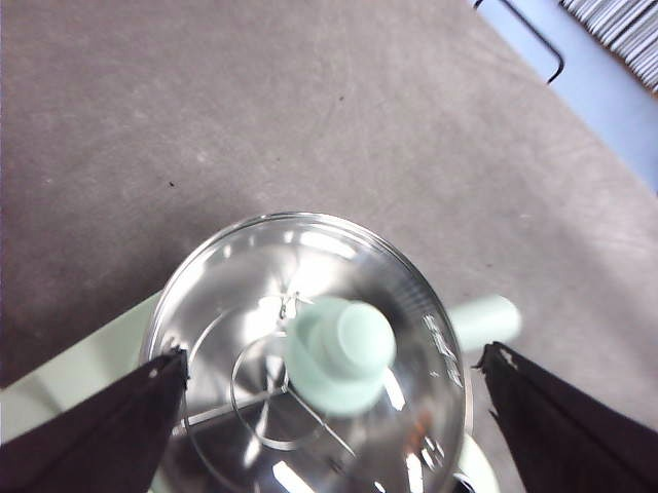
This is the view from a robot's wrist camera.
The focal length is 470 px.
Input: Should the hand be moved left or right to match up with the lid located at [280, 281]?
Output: Left
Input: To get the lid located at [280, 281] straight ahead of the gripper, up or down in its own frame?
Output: Down
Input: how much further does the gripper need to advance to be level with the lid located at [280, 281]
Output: 11.7 centimetres
